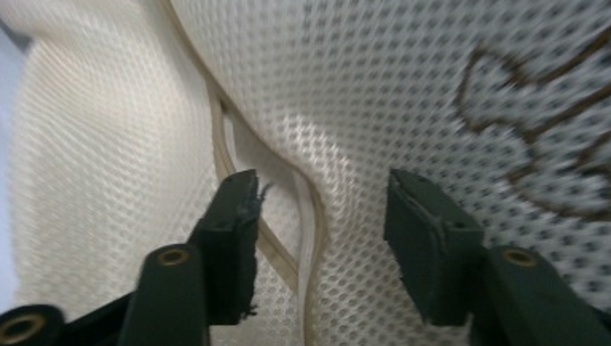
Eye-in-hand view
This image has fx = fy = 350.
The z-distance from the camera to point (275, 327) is 12.3 cm.
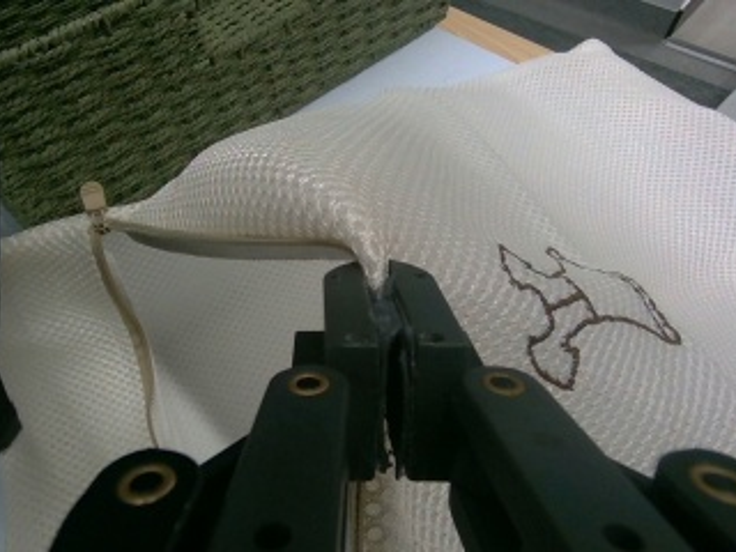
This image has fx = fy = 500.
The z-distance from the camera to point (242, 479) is 5.4 cm.
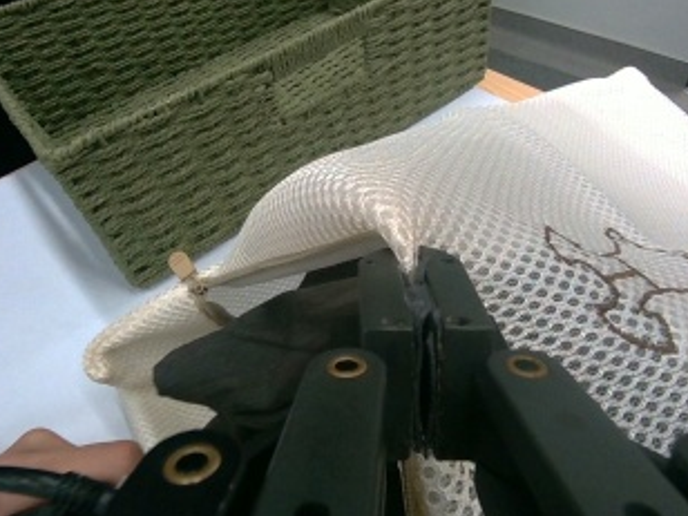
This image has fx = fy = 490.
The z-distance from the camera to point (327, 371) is 7.1 cm.
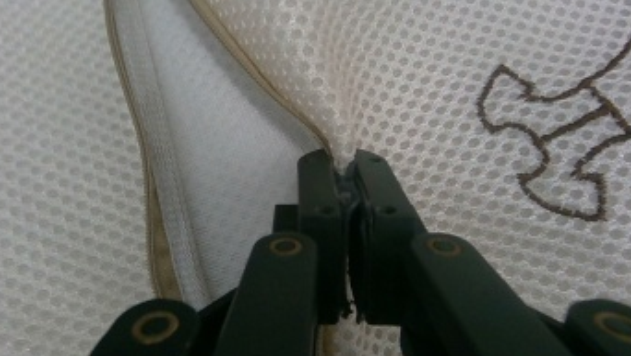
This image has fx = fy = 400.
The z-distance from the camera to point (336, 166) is 9.4 cm.
